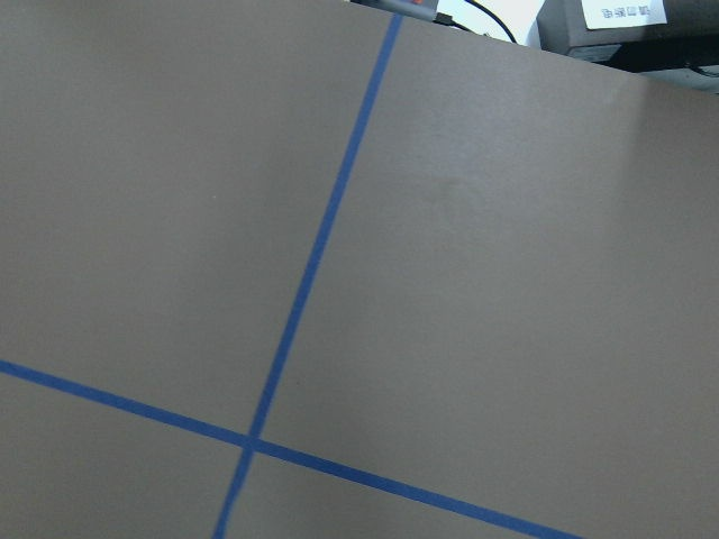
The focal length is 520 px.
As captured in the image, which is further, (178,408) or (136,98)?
(136,98)

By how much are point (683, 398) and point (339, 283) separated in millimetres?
301

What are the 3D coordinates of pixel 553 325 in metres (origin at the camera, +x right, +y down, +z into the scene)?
(0.163, 0.048, 0.437)

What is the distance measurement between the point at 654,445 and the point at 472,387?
15.5 cm

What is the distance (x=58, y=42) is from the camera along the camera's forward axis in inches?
18.47

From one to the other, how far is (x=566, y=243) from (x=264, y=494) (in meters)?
0.329

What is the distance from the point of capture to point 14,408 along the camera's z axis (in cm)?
42.7

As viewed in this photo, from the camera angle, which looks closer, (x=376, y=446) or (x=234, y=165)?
(x=376, y=446)

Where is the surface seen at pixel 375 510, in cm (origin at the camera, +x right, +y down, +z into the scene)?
(1.3, 19.6, 41.8)

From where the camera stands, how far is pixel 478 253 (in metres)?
0.446

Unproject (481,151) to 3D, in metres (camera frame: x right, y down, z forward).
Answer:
(0.107, -0.103, 0.457)

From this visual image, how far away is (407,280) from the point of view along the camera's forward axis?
17.43 inches

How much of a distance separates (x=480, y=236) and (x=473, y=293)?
50mm

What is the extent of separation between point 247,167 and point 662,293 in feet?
1.222

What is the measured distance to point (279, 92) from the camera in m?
0.464

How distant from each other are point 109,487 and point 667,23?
631mm

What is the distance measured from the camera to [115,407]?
42.7 centimetres

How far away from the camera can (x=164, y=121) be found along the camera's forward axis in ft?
1.506

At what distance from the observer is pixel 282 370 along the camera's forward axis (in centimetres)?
43.2

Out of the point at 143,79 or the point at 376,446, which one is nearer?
the point at 376,446

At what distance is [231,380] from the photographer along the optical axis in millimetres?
431
